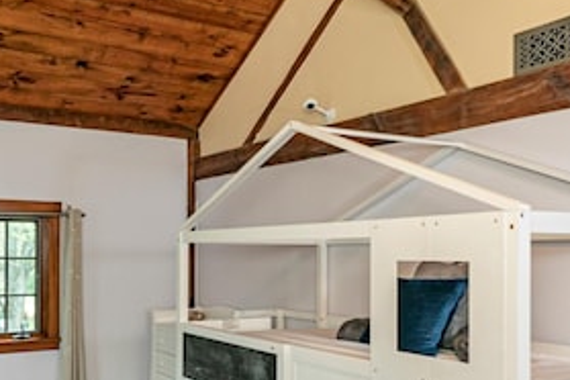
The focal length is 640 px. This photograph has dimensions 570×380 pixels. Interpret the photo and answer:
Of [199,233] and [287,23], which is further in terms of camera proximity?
[287,23]

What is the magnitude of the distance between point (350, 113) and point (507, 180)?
1.19 m

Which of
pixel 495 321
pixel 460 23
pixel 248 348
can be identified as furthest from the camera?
pixel 460 23

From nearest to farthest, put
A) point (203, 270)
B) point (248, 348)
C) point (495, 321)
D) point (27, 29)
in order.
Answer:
1. point (495, 321)
2. point (248, 348)
3. point (27, 29)
4. point (203, 270)

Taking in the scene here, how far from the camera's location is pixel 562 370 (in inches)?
89.5

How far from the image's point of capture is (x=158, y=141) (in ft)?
17.3

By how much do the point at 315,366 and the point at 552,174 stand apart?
1190mm

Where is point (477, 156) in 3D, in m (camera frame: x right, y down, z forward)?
(0.85, -0.13, 3.10)

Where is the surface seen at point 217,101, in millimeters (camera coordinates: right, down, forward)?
(-558, -688, 5197)

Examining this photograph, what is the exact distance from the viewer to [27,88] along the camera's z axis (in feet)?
14.6

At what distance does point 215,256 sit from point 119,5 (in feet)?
6.86

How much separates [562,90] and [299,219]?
1.82m

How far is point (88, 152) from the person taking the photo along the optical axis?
4.90 metres

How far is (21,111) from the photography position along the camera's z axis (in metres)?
4.57

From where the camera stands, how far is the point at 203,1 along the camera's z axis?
14.0 feet

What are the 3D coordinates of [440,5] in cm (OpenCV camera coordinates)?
(72, -87, 338)

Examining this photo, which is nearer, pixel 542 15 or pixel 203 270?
pixel 542 15

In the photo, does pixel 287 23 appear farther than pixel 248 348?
Yes

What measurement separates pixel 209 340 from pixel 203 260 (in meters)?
2.39

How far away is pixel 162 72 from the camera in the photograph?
15.6 ft

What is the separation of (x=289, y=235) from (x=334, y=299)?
139cm

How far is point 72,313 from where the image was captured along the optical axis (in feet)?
14.9

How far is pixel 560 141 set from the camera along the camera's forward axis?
2802mm
